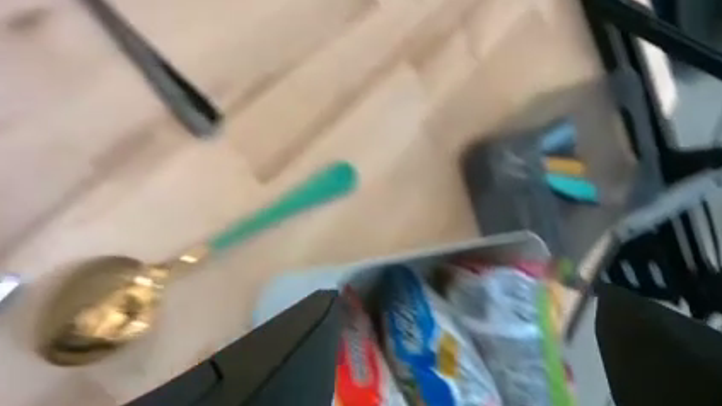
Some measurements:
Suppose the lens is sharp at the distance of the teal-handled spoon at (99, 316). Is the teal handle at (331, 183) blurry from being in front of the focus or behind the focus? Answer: behind the focus
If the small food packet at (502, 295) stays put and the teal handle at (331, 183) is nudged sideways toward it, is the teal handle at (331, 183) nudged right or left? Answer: right
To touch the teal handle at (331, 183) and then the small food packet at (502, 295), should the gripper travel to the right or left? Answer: right
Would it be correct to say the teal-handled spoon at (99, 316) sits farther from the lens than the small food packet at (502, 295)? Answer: no
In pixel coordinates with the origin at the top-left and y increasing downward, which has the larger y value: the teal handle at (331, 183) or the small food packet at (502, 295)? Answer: the small food packet
